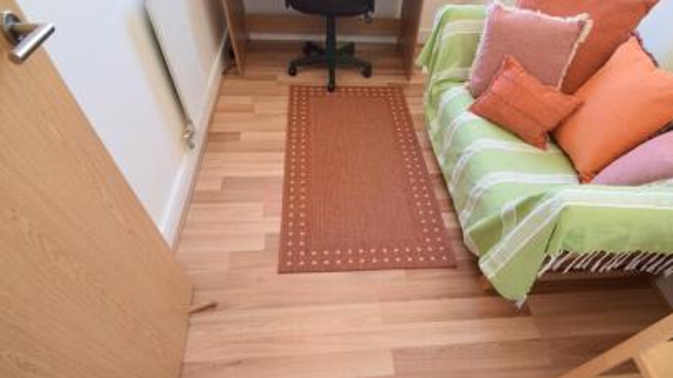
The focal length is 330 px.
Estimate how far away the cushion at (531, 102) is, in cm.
151.1
